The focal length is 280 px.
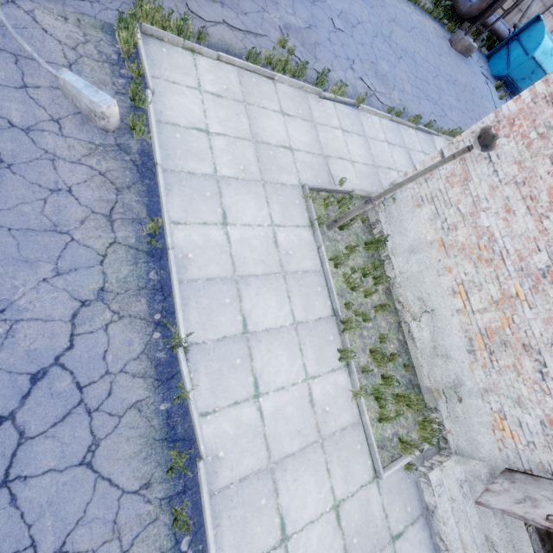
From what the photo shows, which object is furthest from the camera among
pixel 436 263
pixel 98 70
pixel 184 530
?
pixel 436 263

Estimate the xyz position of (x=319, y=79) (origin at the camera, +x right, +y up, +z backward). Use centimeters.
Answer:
(116, 534, -748)

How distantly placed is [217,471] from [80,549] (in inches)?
61.9

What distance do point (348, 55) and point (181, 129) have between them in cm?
739

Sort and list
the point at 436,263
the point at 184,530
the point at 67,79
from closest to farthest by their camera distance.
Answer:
1. the point at 184,530
2. the point at 67,79
3. the point at 436,263

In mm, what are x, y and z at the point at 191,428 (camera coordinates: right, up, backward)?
(-1184, -2109, -3846)

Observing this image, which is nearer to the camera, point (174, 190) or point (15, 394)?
point (15, 394)

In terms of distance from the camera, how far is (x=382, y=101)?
9273 mm

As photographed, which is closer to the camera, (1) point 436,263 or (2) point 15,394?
(2) point 15,394

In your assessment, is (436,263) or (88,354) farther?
(436,263)

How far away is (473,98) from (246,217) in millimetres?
16544

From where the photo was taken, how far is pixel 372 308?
630 cm

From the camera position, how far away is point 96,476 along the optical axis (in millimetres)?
3229

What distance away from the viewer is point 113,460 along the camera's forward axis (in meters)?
3.35

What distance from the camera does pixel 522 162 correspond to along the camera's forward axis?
4535mm

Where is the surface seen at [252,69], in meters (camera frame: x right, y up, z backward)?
(-0.56, 4.89, -6.54)

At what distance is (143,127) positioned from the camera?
14.8ft

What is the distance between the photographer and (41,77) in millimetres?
4215

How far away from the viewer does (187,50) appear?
19.1 feet

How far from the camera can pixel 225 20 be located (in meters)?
6.62

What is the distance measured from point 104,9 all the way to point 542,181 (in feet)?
26.8

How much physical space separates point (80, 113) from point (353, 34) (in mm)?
10024

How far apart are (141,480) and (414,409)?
515cm
